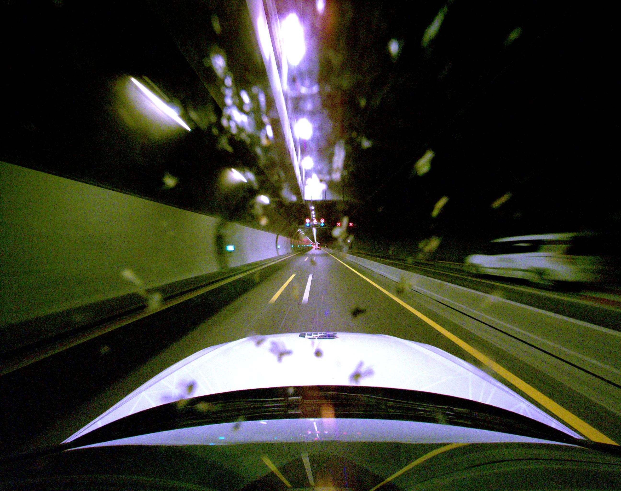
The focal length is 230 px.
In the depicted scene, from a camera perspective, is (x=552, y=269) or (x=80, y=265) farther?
(x=552, y=269)

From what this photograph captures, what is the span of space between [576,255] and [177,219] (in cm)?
1418

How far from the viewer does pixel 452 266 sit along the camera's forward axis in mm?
15583

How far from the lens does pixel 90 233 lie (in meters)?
6.13

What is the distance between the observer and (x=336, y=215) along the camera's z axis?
4064cm

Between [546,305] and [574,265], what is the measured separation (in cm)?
278

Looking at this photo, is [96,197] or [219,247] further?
[219,247]

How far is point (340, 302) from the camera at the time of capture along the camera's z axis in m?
6.21

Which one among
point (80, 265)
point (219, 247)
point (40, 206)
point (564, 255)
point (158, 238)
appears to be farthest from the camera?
point (219, 247)

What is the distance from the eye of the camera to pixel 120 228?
23.2 feet

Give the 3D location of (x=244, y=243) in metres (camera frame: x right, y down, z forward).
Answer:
(-5.79, -0.04, 19.26)

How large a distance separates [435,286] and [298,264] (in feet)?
42.8

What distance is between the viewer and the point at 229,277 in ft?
36.8

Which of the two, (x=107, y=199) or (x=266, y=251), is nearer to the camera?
(x=107, y=199)

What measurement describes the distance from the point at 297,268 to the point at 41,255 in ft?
37.8

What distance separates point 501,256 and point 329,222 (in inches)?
1450

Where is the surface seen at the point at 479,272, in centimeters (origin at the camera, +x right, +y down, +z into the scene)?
(732, 127, 1036)

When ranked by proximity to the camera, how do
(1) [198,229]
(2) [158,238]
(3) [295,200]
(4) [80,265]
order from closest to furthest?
1. (4) [80,265]
2. (2) [158,238]
3. (1) [198,229]
4. (3) [295,200]

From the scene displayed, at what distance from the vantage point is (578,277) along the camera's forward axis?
7032mm

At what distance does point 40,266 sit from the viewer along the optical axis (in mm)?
5002

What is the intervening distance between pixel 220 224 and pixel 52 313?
9638 mm

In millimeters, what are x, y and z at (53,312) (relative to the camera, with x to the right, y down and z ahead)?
(-5630, 1446, 5012)

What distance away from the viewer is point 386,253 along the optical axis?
35.4 meters
